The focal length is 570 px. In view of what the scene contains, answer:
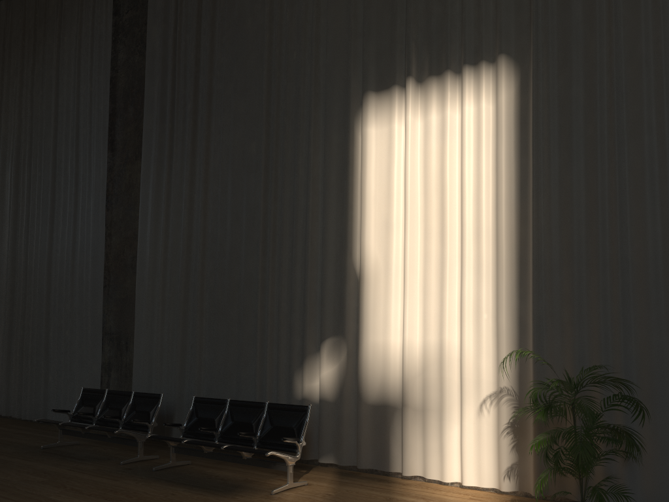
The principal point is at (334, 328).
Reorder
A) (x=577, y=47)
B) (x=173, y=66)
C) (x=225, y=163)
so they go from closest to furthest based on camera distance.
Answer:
(x=577, y=47) < (x=225, y=163) < (x=173, y=66)

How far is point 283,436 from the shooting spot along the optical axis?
6128 millimetres

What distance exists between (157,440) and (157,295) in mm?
2218

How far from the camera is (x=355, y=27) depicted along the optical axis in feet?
22.6

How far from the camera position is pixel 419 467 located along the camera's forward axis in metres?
6.20

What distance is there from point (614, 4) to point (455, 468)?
466cm

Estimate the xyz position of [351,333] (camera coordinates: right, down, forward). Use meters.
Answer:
(0.20, 0.05, 6.74)

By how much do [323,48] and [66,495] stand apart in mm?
5919

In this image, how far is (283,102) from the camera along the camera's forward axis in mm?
7526

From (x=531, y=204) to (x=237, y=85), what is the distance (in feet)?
15.1

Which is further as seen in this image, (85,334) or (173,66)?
(85,334)

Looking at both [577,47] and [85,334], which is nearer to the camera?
[577,47]

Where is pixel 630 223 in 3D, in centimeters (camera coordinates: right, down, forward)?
(264, -94, 513)

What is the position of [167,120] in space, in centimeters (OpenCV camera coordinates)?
(-255, -318, 877)

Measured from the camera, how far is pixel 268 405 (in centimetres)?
641

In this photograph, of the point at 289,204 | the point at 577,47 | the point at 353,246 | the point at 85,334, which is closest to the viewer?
the point at 577,47

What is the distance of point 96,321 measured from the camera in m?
9.61

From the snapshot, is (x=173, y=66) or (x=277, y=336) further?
(x=173, y=66)

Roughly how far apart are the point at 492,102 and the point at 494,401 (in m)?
3.06

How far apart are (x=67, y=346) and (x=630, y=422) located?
882cm

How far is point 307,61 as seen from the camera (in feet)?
24.0

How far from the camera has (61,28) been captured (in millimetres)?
10600

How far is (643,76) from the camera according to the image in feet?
16.7
